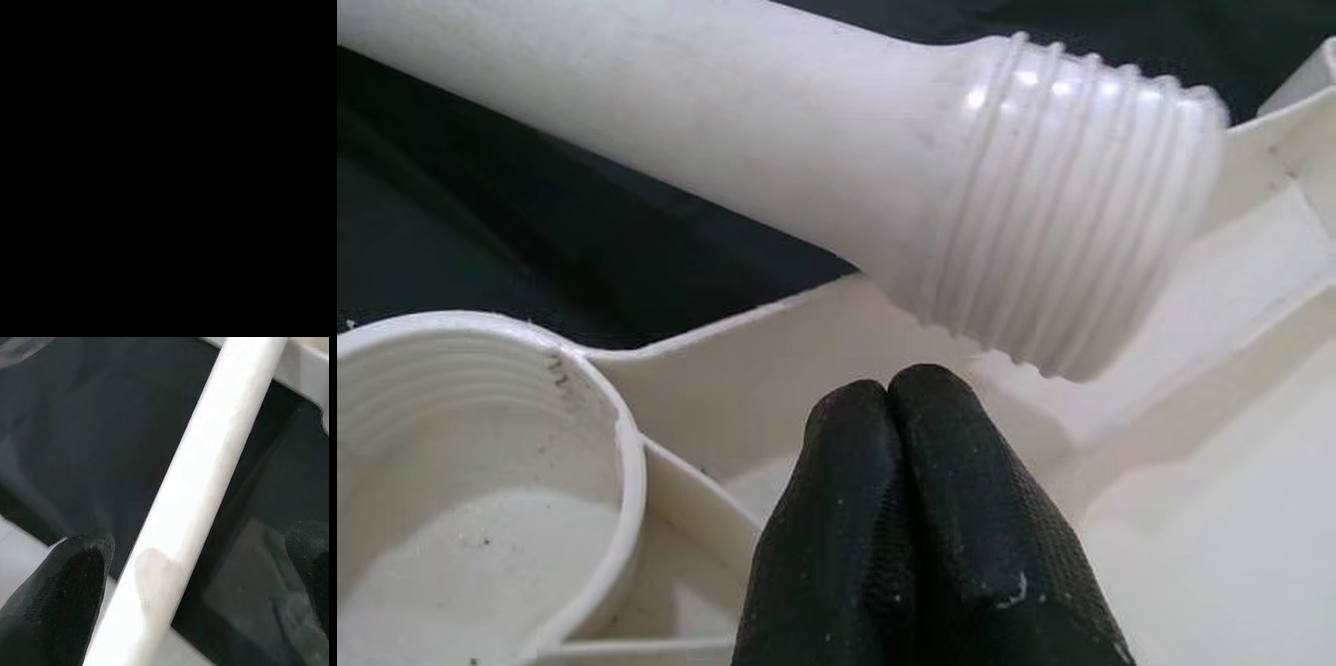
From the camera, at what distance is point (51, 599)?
0.214 ft

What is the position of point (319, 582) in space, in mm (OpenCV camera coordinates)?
(45, 24, 79)

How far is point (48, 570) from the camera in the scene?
0.074 meters

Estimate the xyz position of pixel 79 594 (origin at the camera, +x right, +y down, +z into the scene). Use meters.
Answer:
(-0.023, 0.025, 0.076)

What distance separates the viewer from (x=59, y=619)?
0.219 feet

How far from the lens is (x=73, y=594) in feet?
0.241

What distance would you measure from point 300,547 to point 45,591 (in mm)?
74

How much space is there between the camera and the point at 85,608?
0.261 ft

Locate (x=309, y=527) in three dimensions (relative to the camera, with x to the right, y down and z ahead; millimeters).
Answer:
(47, 8, 89)

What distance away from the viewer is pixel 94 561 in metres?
0.085

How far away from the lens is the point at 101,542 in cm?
9.2

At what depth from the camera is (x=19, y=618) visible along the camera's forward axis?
0.060m

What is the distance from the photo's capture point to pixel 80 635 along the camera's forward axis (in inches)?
3.01
